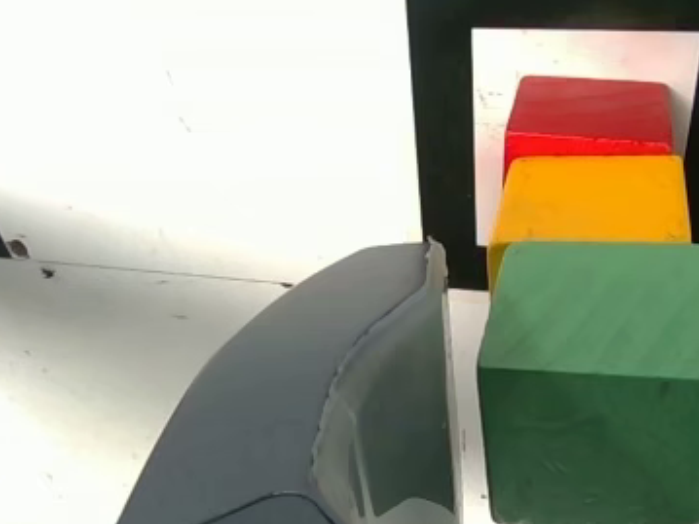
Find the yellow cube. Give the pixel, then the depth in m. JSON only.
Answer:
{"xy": [588, 201], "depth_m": 0.158}

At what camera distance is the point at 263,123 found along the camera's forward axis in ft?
0.814

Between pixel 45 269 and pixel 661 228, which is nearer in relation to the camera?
pixel 661 228

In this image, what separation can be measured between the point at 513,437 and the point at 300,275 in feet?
0.557

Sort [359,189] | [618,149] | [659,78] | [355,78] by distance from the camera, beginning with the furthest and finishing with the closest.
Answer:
[359,189], [355,78], [659,78], [618,149]

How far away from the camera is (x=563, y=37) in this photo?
204mm

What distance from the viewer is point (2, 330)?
0.346 meters

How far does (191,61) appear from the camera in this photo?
244mm

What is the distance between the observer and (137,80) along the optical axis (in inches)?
10.00

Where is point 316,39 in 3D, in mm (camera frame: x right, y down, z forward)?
(-9, -64, 227)

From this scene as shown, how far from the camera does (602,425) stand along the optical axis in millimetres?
109

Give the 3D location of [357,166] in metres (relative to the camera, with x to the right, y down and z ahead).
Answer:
(0.003, -0.030, 0.247)

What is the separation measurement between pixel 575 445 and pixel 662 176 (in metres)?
0.078

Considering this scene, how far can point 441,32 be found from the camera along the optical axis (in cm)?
21.4

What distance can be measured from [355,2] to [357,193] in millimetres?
60

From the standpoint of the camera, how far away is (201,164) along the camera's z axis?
0.869 ft

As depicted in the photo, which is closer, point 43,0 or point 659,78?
point 659,78

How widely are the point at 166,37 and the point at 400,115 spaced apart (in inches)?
2.94
